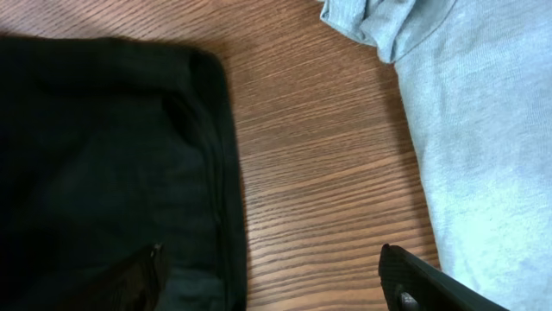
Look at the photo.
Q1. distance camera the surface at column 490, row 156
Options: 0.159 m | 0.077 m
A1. 0.159 m

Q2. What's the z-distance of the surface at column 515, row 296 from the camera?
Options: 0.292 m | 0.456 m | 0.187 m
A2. 0.187 m

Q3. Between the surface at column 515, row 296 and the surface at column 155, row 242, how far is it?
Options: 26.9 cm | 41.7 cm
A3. 26.9 cm

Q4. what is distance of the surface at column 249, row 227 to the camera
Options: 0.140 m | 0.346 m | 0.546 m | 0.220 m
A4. 0.220 m

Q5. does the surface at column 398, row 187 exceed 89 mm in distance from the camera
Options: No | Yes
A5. Yes

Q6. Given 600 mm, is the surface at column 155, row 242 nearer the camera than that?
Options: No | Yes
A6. Yes

